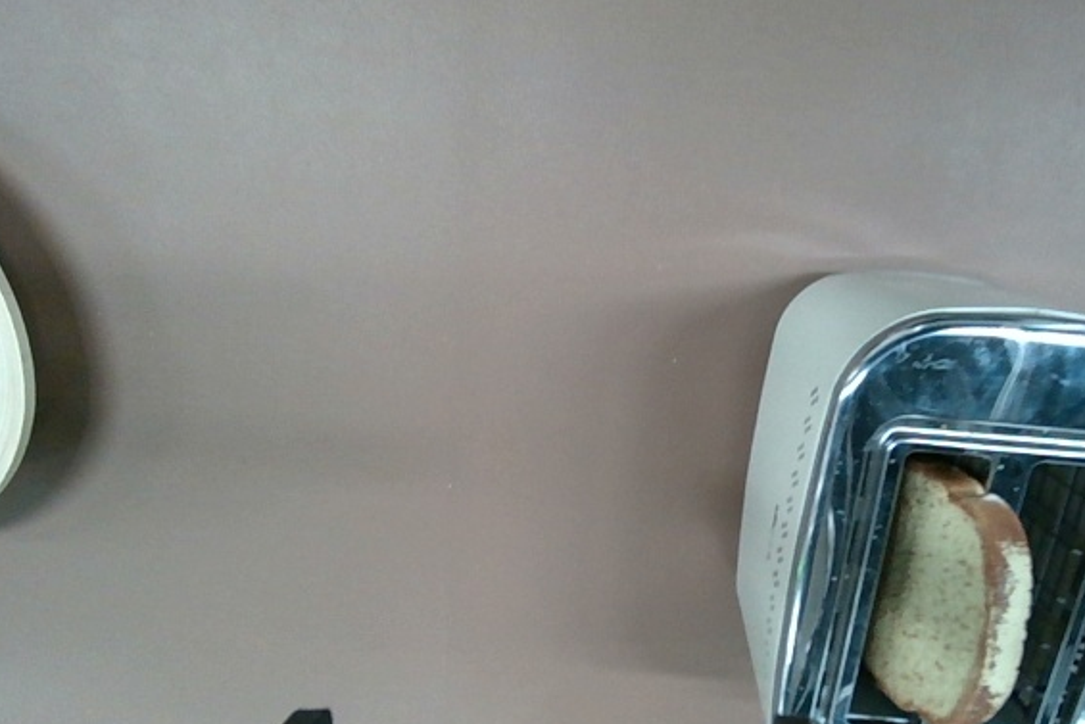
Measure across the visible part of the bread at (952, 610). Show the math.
Real span ≈ 10.2 cm
Opposite edges: (928, 722), (980, 484)
Span in the image = √((980 - 928)² + (722 - 484)²) = 244 px
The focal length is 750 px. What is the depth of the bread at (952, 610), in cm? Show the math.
Depth = focal length × real span / span in the image = 750 × 10.2 / 244 = 31.4 cm
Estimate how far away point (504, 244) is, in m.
0.454
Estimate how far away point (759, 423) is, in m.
0.454
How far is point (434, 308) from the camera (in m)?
0.468
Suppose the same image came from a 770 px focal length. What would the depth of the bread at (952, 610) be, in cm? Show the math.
Depth = focal length × real span / span in the image = 770 × 10.2 / 244 = 32.2 cm
